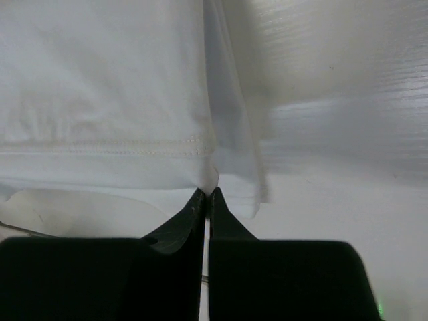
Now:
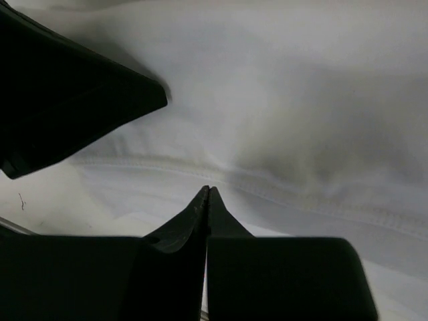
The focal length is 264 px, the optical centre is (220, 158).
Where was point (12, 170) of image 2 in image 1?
moved
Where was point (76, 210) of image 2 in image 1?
[60, 211]
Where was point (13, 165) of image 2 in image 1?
moved
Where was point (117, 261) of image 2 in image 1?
on the gripper
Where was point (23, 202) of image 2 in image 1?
[40, 217]
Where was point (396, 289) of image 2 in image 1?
hidden
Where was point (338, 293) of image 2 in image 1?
on the gripper
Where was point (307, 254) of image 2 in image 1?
on the gripper
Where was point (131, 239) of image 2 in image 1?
on the gripper
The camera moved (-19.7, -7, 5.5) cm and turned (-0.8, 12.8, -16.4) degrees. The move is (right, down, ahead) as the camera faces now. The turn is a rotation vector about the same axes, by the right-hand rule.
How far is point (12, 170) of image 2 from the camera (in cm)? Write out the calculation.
Match in image 1: it moved, so can't triangulate
Estimated depth ~ 11.5 cm
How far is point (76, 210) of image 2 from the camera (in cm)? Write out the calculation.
Match in image 1: (60, 211)
Lens distortion: small
With the camera's turn undone = (60, 211) rotated by (0.8, -12.8, 16.4) degrees = (-45, 151)
Disparity in x = -45 - 76 = -121 px
Pixels from centre = -45 - 220 = -265 px
Depth = (focal length * move right - pixels from centre * move ahead) / disparity = (264 * (-19.7) - (-265) * 5.5) / (-121) = (-5200.8 - (-1457.5)) / (-121) = -3743.3 / (-121) = 30.9 cm
